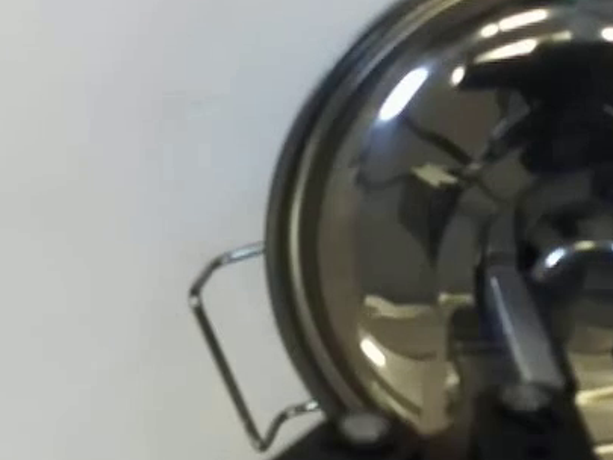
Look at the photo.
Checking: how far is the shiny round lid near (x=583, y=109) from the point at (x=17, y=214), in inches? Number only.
4.6
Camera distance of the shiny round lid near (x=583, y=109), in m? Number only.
0.175
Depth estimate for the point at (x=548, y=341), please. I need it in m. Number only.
0.145
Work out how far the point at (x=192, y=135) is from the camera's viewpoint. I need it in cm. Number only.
22.1
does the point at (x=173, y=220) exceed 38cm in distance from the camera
Nope.
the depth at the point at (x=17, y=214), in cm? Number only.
23.1
